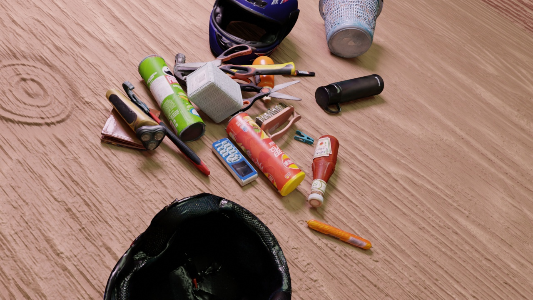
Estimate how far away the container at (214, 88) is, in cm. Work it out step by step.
Edge pixels: (191, 72), (236, 112)
Actual size parallel to the image plane ~ 14.4 cm
Size in pixels = sqrt((236 - 191)**2 + (112 - 72)**2) = 60 px
Focal length ~ 380 px
Depth = focal length * actual size / size in pixels = 380 * 14.4 / 60 = 91.2 cm
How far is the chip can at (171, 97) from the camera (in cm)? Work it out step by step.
Edge pixels: (145, 57), (197, 139)
Actual size parallel to the image plane ~ 23.1 cm
Size in pixels = sqrt((197 - 145)**2 + (139 - 57)**2) = 97 px
Depth = focal length * actual size / size in pixels = 380 * 23.1 / 97 = 90.5 cm
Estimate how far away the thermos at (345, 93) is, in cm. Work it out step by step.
Edge pixels: (316, 102), (384, 83)
Actual size parallel to the image plane ~ 21.7 cm
Size in pixels = sqrt((384 - 316)**2 + (102 - 83)**2) = 71 px
Depth = focal length * actual size / size in pixels = 380 * 21.7 / 71 = 116.1 cm
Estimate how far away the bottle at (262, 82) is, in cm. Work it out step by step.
Edge pixels: (257, 57), (269, 101)
Actual size parallel to the image plane ~ 13.0 cm
Size in pixels = sqrt((269 - 257)**2 + (101 - 57)**2) = 46 px
Depth = focal length * actual size / size in pixels = 380 * 13.0 / 46 = 107.4 cm
